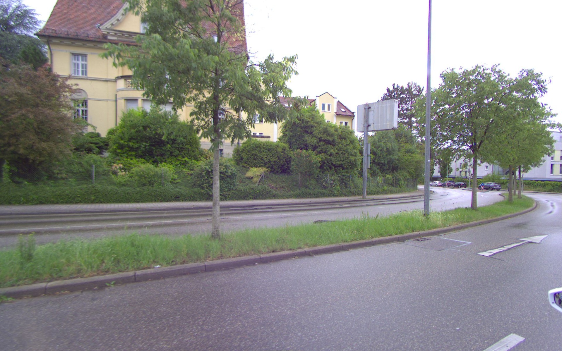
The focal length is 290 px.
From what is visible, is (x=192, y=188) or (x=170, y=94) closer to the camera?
(x=170, y=94)

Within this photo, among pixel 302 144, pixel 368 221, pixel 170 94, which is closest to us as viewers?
pixel 170 94

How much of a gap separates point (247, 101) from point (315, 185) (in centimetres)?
1713

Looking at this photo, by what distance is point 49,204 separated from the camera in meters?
11.7

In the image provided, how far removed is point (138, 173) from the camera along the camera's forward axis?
1467 centimetres

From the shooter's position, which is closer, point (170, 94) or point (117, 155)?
point (170, 94)

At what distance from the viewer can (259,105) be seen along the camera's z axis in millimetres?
6077

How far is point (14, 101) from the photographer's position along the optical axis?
11.6 meters

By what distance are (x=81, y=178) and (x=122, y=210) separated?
4.34 m

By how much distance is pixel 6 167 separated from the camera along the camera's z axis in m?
11.8

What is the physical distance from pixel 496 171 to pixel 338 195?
60619 millimetres

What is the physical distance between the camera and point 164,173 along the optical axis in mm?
15137

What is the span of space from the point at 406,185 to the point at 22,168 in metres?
35.1

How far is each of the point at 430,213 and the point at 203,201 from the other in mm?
10341

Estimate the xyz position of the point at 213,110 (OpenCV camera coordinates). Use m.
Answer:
(-1.35, -1.24, 5.58)

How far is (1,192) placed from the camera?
1161 cm

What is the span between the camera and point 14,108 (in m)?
11.6

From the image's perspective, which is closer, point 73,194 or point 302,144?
point 73,194

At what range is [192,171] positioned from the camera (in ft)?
52.7

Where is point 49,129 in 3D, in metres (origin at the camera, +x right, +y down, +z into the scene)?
(-10.78, -2.13, 13.31)

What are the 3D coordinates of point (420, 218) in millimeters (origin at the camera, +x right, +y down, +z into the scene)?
(4294, 1234, 9026)

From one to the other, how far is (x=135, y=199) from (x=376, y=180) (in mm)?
20853

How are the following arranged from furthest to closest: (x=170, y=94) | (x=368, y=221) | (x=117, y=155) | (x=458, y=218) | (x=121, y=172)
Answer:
1. (x=117, y=155)
2. (x=121, y=172)
3. (x=458, y=218)
4. (x=368, y=221)
5. (x=170, y=94)
